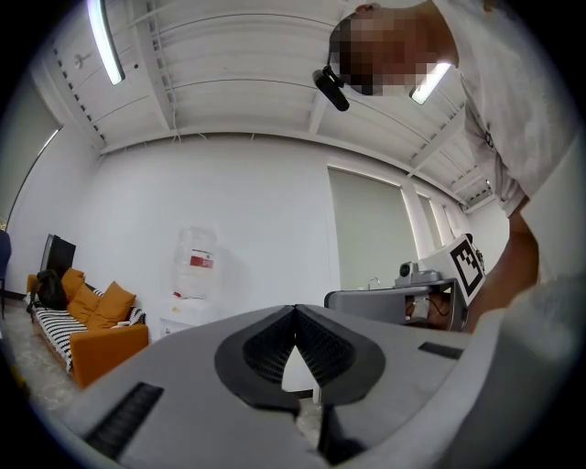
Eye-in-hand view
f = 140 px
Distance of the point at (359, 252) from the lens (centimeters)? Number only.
141.5
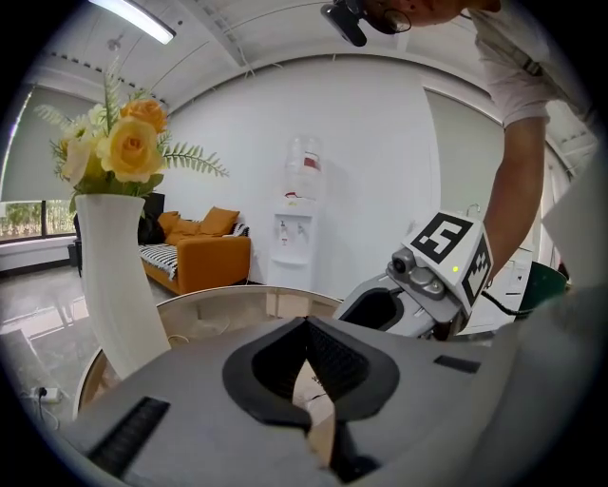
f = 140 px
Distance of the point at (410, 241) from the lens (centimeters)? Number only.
14.9
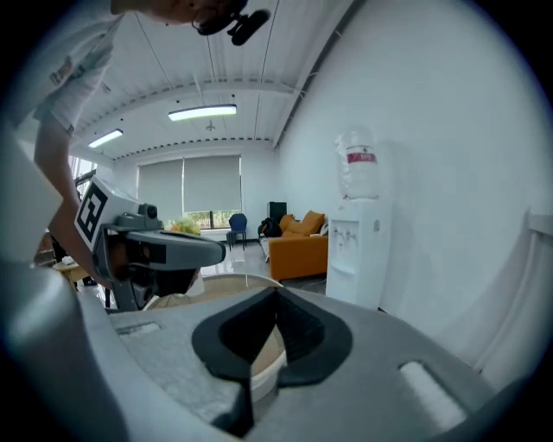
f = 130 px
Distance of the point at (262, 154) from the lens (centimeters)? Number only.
371.5
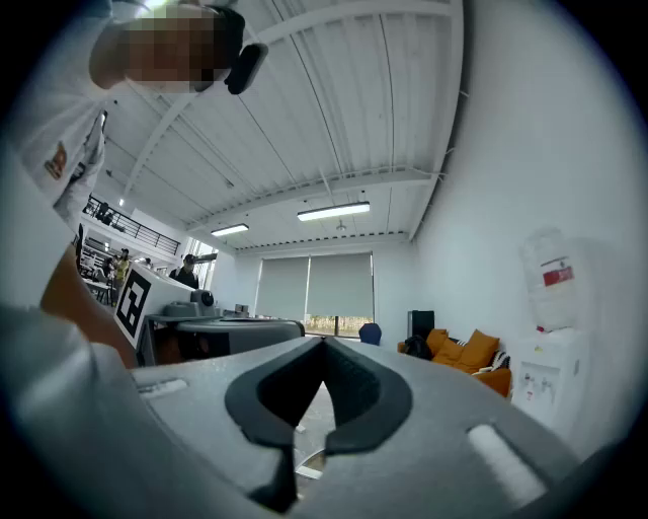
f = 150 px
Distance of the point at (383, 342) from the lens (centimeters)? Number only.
311.5
